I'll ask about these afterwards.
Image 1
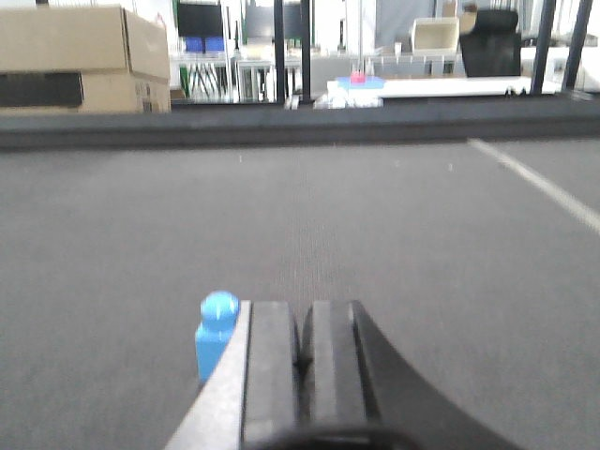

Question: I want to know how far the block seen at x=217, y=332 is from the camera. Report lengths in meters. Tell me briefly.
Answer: Close to 0.326 m.

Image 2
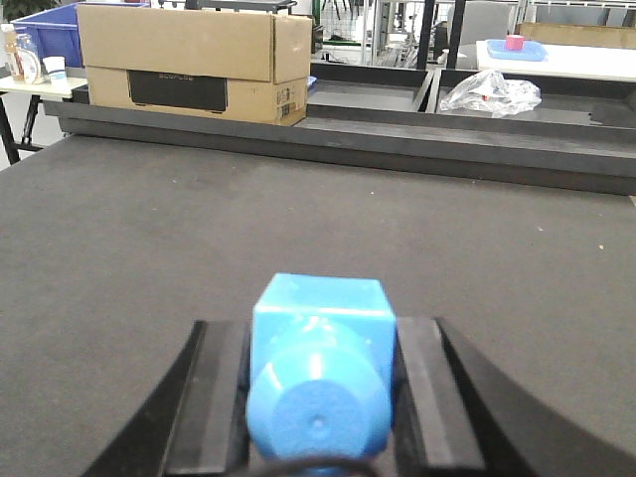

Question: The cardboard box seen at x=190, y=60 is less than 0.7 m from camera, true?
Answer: no

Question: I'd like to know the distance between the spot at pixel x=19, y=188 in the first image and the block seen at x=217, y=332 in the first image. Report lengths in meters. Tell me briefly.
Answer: Somewhere around 0.624 m.

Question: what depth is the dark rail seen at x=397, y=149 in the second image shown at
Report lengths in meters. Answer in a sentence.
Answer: I'd say 1.027 m.

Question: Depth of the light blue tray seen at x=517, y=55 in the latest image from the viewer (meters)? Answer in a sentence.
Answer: I'd estimate 2.167 m.

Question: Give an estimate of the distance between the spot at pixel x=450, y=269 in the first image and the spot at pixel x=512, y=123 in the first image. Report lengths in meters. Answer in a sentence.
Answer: I get 0.640 m.

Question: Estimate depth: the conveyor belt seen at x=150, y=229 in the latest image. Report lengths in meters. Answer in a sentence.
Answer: It's about 0.850 m away.

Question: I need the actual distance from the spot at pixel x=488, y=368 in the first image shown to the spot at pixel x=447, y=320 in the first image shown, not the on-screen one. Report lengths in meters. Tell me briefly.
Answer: Looks like 0.063 m.

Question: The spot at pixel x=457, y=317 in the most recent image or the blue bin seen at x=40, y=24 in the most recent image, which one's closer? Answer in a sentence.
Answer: The spot at pixel x=457, y=317 in the most recent image is the nearer one.

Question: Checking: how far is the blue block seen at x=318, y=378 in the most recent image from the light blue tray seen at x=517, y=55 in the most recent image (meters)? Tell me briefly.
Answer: Straight line: 2.379 m.

